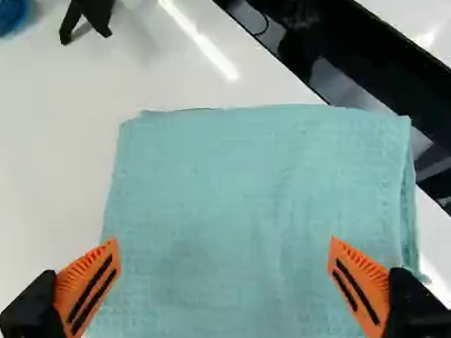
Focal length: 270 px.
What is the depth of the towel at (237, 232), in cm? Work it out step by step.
Actual size: about 25.3 cm
Endpoints: (104, 213), (417, 259)
Size in pixels = sqrt((417 - 104)^2 + (259 - 213)^2) = 316 px
Depth = focal length * actual size / size in pixels = 270 * 25.3 / 316 = 21.6 cm
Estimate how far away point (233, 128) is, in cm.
22.6
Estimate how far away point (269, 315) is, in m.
0.20
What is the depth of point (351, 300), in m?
0.15
